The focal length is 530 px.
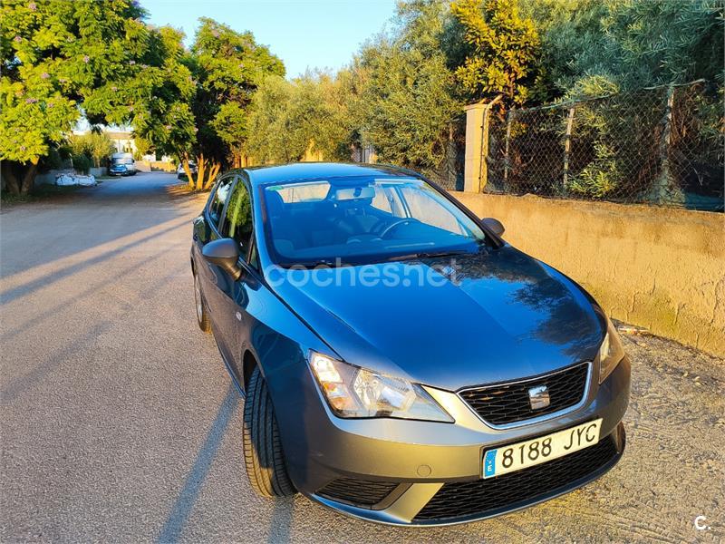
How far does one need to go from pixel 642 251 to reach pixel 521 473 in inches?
134

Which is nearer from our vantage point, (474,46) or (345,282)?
(345,282)

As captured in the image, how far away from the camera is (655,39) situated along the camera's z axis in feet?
18.7

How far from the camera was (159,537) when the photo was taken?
90.7 inches

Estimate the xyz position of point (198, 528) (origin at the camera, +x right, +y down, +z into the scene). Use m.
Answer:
(-0.73, 1.14, 2.36)

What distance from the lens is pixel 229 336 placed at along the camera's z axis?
3.21 metres

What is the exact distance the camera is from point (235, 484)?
8.75 ft

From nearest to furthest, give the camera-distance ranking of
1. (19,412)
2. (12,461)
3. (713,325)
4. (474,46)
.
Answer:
(12,461)
(19,412)
(713,325)
(474,46)

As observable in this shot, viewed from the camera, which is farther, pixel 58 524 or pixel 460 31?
pixel 460 31

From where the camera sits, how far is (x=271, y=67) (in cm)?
2939

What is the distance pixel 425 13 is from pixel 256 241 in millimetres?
10037

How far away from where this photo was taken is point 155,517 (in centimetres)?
243

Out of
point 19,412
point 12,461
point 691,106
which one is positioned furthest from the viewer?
point 691,106

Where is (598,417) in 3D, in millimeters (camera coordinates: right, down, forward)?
(986, 607, 2213)

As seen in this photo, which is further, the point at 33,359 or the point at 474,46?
the point at 474,46

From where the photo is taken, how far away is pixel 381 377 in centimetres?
204

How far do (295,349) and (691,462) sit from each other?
87.1 inches

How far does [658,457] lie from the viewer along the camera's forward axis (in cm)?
286

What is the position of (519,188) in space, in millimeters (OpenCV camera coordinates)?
(2112, -1126, 7117)

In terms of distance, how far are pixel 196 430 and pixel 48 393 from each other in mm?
1322

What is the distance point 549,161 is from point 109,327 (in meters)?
5.43

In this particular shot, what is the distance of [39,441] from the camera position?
310 centimetres

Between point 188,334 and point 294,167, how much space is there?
1.96 meters
